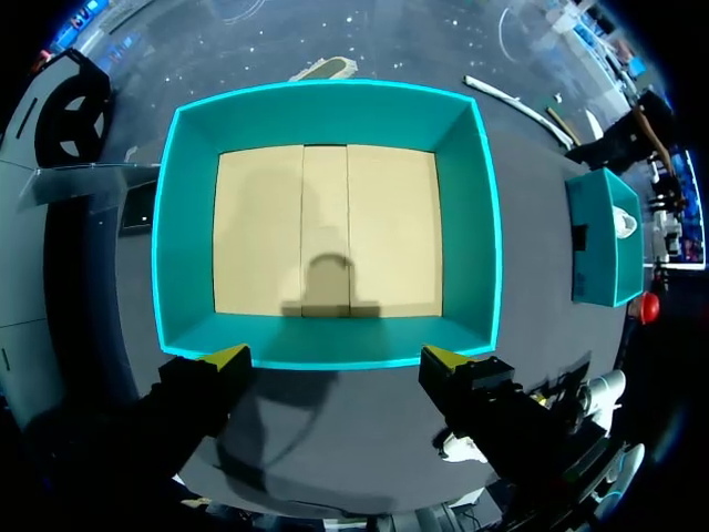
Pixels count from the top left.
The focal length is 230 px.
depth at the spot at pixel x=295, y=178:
33 cm
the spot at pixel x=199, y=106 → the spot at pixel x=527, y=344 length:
68 cm
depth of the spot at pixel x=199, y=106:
20 cm
